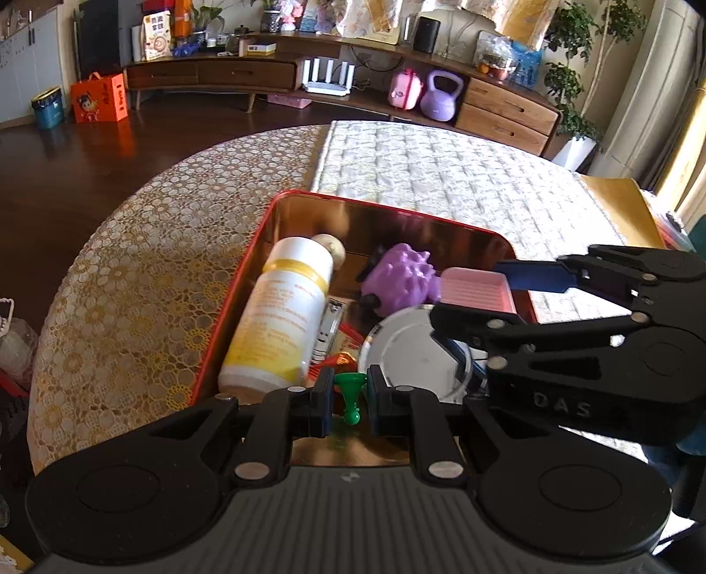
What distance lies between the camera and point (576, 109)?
4.214 feet

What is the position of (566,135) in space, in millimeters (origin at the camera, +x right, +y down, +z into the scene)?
(1134, -832, 1304)

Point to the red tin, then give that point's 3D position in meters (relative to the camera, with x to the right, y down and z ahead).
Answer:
[265,230], at (-0.054, -0.041, 0.207)

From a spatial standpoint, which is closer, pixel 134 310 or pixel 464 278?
pixel 464 278

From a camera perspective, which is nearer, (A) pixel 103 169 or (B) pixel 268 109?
(A) pixel 103 169

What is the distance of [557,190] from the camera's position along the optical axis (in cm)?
47.2

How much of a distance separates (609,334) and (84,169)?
6.074 ft

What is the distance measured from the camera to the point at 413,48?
1388 millimetres

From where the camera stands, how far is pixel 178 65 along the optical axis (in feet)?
4.364

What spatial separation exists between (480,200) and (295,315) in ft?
1.031

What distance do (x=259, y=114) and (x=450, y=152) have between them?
1.503 m

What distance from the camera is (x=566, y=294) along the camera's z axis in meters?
0.300

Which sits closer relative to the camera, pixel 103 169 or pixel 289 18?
pixel 103 169

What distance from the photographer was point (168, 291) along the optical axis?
234 mm

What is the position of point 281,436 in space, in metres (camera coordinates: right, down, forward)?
(-0.016, 0.033, 0.072)

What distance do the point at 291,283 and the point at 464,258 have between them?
0.145 meters

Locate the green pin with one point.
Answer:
(350, 394)

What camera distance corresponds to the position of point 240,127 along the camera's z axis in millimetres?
1455

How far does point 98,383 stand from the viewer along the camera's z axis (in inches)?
6.87
